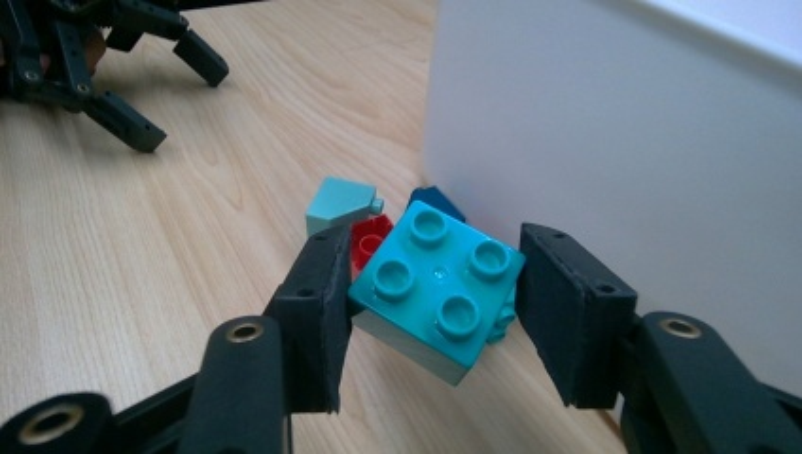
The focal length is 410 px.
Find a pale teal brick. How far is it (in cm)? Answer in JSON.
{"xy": [339, 205], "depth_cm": 21.1}
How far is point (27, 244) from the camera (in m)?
0.213
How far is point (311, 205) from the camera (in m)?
0.209
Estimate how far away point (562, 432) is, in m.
0.173
